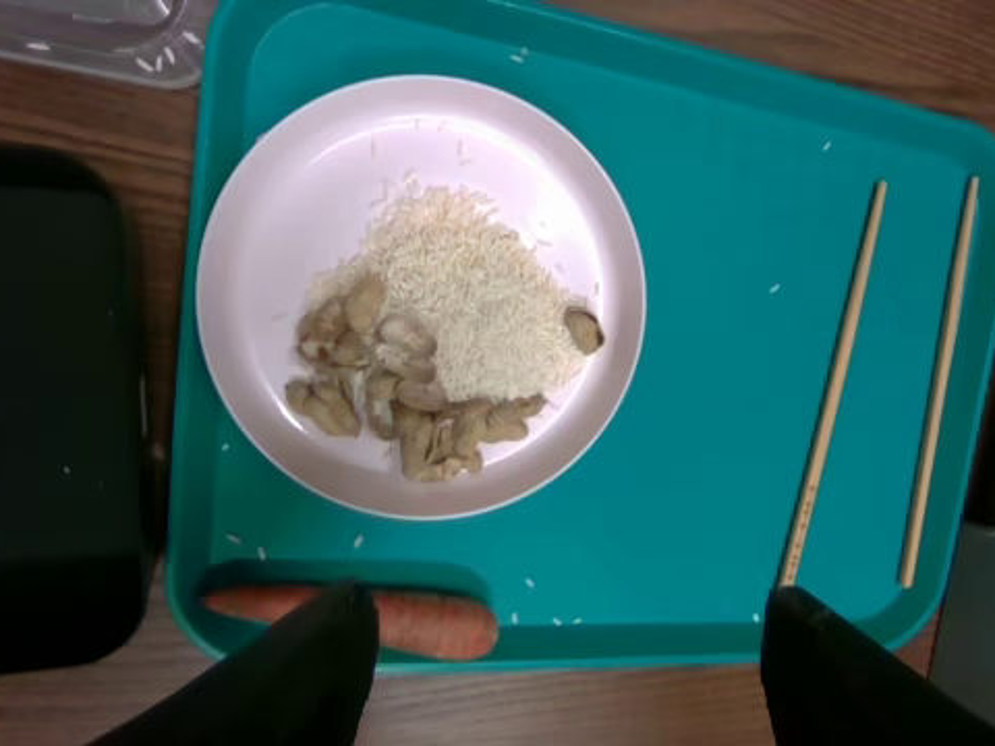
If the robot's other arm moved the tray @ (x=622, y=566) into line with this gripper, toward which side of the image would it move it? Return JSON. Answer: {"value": "left"}
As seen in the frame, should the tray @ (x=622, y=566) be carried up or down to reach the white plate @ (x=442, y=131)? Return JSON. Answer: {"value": "up"}
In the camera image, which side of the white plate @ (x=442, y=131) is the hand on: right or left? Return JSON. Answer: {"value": "right"}
